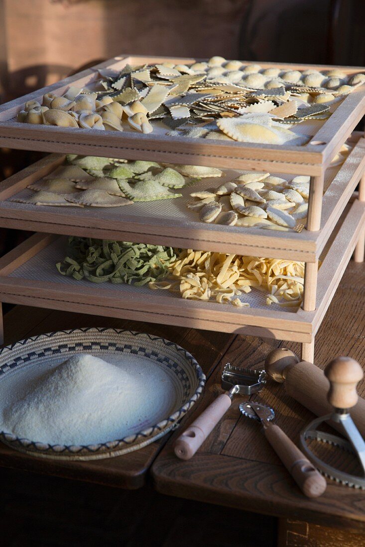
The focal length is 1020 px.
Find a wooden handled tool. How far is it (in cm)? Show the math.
Pixel: (287, 451)
Endpoints: (249, 402), (320, 495)
Size in the image = sqrt((320 - 249)**2 + (495 - 402)**2) = 117 px
Physical size ~ 14.8 cm
Distance = focal length * physical size / size in the image = 1020 * 14.8 / 117 = 129.0 cm
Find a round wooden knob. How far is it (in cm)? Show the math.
Pixel: (343, 382)
Endpoints: (341, 408), (344, 357)
Size in the image = sqrt((344 - 341)**2 + (408 - 357)**2) = 51 px
Physical size ~ 6.2 cm
Distance = focal length * physical size / size in the image = 1020 * 6.2 / 51 = 124.0 cm
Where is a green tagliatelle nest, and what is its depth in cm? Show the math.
Pixel: (116, 261)
Endpoints: (56, 264), (173, 261)
Size in the image = sqrt((173 - 56)**2 + (264 - 261)**2) = 117 px
Physical size ~ 18.6 cm
Distance = focal length * physical size / size in the image = 1020 * 18.6 / 117 = 162.2 cm
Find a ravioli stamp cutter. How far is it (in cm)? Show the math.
Pixel: (218, 408)
Endpoints: (177, 455), (251, 370)
Size in the image = sqrt((251 - 177)**2 + (455 - 370)**2) = 113 px
Physical size ~ 15.3 cm
Distance = focal length * physical size / size in the image = 1020 * 15.3 / 113 = 138.1 cm
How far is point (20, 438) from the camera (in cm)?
130.3
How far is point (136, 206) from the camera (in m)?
1.580
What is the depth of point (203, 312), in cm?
149.3
